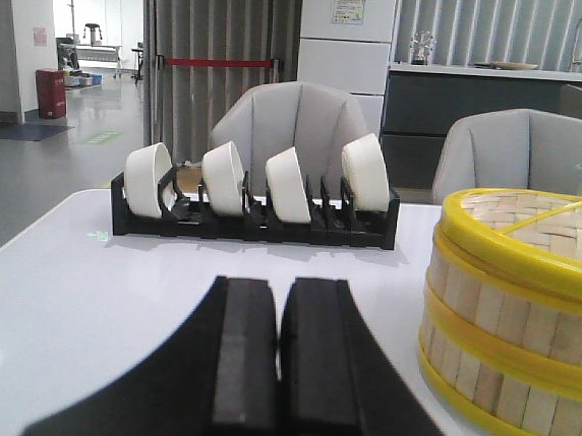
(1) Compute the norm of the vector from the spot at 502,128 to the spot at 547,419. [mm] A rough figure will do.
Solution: 858 millimeters
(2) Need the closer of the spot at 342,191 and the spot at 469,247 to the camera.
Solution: the spot at 469,247
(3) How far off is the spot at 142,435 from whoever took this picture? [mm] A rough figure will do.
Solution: 68 millimeters
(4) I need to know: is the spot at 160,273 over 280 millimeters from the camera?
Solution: yep
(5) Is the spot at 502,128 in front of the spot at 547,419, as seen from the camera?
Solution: nope
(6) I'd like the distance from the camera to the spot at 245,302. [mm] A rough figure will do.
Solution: 106 millimeters
